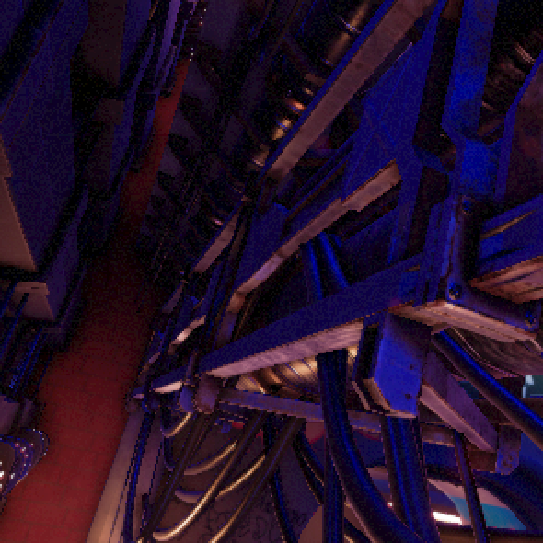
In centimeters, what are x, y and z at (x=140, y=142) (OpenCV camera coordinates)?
(-371, -388, 1809)

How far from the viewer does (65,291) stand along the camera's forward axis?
42.9 ft

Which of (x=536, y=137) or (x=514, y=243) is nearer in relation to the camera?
(x=514, y=243)

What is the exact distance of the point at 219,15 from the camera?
7.51 metres

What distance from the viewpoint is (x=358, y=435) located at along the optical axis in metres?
18.1

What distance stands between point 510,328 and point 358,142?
77.5 inches

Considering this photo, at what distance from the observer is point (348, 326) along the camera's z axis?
2.52 meters

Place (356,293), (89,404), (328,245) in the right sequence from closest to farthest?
(356,293), (328,245), (89,404)

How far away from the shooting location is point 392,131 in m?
2.84

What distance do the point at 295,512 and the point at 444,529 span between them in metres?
14.4

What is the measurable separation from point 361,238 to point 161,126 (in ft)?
57.7

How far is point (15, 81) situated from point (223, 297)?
138 inches

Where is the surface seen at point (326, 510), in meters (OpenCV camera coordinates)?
(0.33, 1.31, 3.33)

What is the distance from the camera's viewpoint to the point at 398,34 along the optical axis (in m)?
3.77

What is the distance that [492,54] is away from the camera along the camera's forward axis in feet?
10.4

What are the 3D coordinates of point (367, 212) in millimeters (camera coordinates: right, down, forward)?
(958, -584, 5612)

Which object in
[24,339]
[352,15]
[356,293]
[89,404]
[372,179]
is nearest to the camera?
[356,293]

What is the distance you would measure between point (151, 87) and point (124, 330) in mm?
7663

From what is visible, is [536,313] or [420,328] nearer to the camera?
[536,313]

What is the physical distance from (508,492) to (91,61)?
2299 cm

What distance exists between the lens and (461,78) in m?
2.28

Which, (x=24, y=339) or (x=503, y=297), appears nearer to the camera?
(x=503, y=297)

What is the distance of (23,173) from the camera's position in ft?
18.5
